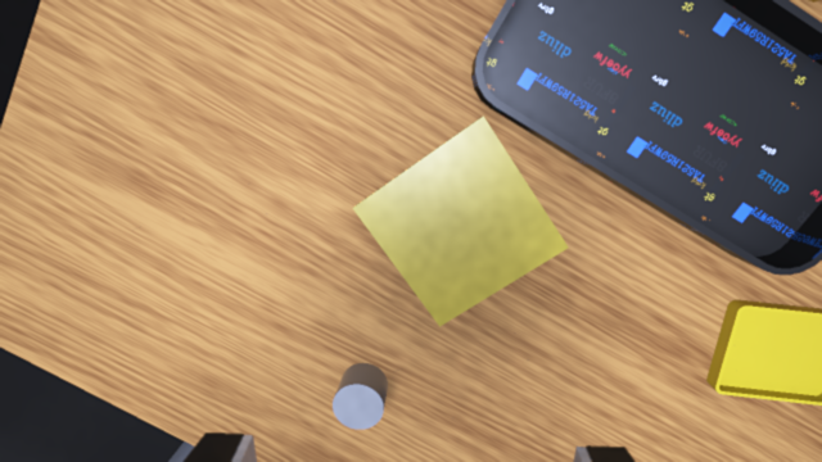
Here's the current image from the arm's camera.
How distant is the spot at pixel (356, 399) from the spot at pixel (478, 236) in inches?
5.2 inches
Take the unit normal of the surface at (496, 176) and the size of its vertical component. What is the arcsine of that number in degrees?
90 deg
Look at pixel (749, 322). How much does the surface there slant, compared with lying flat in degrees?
0 deg
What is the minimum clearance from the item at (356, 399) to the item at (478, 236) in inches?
2.1 inches
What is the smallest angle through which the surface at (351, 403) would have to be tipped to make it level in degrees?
0 deg
